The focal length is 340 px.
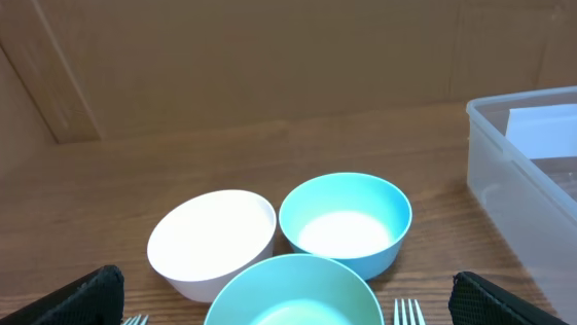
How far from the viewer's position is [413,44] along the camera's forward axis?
0.54m

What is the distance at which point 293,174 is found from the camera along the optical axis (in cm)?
45.8

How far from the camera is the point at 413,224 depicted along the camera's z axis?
342mm

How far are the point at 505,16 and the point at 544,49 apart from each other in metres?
0.09

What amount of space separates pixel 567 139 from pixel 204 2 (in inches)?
20.11

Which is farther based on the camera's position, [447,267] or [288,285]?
[447,267]

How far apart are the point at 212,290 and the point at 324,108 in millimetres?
406

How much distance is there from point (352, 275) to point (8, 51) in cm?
68.3

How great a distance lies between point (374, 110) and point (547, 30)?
287 mm

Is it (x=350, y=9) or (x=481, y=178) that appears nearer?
(x=481, y=178)

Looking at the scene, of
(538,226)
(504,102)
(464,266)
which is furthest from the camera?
(504,102)

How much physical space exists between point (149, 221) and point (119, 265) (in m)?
0.07

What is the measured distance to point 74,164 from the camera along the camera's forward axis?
586 millimetres

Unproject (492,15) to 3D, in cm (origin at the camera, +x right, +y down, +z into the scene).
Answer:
(31.3, -22.5, 50.8)

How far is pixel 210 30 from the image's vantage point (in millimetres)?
538

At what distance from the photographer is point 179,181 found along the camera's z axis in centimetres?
48.3

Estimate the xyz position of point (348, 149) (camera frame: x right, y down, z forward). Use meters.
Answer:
(0.088, -0.019, 0.493)

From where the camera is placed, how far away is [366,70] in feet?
1.84

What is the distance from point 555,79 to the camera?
554 millimetres

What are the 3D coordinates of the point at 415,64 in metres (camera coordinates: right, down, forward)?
(0.210, -0.163, 0.552)

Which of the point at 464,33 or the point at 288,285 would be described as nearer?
the point at 288,285

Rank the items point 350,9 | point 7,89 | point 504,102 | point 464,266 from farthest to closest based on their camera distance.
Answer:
point 7,89 > point 350,9 > point 504,102 > point 464,266

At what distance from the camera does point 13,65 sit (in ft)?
1.93
